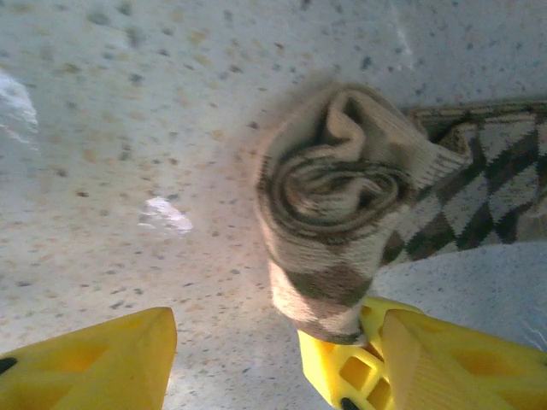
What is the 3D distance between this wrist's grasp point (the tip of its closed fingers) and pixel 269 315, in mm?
80

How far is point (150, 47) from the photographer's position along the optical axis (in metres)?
0.080

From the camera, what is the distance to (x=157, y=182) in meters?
0.103

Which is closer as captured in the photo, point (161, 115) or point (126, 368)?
point (126, 368)

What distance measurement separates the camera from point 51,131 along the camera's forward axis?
0.275ft

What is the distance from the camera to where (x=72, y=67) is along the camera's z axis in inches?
3.04

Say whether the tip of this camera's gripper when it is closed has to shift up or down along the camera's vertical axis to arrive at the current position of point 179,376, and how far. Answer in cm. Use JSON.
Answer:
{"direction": "down", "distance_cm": 5.7}

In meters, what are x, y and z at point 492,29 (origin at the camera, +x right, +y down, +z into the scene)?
(0.074, -0.059, 0.112)

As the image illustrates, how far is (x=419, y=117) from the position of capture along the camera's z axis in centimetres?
12.0

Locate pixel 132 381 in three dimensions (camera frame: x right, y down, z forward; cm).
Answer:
(-2.9, 3.6, 6.8)

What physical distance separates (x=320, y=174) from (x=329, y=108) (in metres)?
0.021

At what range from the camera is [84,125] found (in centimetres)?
8.6

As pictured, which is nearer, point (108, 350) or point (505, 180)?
point (108, 350)

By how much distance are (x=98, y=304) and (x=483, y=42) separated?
0.550 feet

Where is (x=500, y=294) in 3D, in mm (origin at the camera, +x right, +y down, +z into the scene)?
(186, 73, 269)

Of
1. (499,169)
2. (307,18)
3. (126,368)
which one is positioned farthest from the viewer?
(499,169)

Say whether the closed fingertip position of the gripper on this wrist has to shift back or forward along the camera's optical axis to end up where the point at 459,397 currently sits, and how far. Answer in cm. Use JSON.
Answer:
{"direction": "back", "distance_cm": 3.8}

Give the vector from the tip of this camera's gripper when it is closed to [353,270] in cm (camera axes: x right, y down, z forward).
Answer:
(2.2, -1.5, 0.6)

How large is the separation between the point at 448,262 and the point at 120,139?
0.195m

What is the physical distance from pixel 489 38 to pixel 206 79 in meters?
0.099

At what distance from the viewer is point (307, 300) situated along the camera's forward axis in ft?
0.356

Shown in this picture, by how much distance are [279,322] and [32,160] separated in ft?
0.442

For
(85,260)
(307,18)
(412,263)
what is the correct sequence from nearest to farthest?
1. (307,18)
2. (85,260)
3. (412,263)

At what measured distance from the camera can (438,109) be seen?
12.4cm

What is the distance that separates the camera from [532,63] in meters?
0.127

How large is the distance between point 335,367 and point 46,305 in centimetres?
10.9

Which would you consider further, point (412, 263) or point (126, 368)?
point (412, 263)
